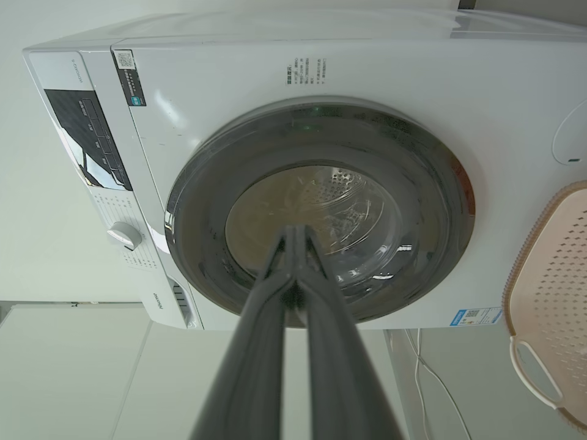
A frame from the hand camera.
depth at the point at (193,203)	44.1 cm
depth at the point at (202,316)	68.7 cm
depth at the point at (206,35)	36.7 cm
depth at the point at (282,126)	35.3 cm
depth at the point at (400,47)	34.4 cm
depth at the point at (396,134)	37.1 cm
